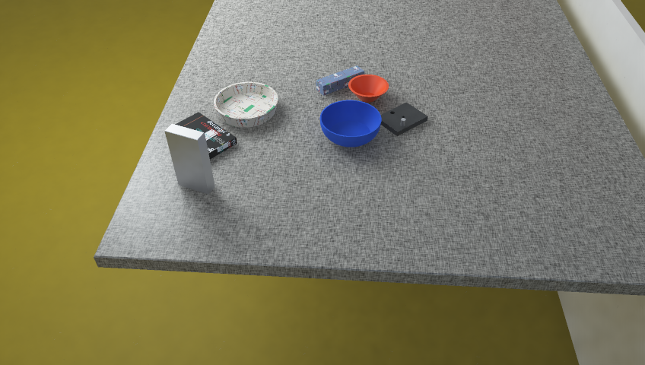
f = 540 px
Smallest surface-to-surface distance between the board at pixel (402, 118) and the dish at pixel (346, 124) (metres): 0.02 metres
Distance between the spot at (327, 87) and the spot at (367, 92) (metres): 0.09 metres
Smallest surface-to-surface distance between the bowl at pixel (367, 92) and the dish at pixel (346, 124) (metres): 0.03 metres
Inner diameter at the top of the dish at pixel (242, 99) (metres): 0.13 metres
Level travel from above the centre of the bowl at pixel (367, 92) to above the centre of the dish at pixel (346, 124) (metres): 0.14 metres
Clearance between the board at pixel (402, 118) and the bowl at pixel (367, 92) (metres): 0.04 metres
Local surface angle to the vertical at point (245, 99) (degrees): 90°
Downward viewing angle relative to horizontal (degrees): 44°
